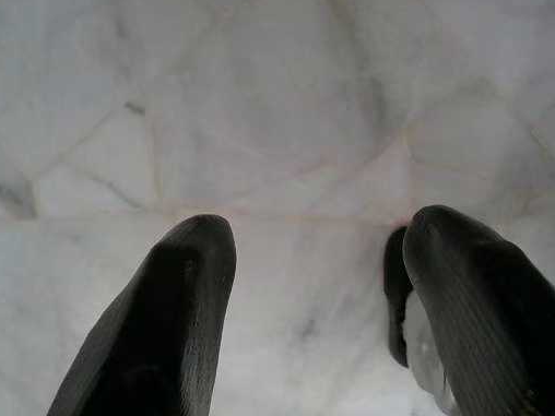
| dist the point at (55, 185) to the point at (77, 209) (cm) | 5.4 |
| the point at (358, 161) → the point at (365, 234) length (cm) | 11.0 |
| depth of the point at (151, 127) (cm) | 69.8 |
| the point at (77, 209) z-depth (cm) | 70.6 |
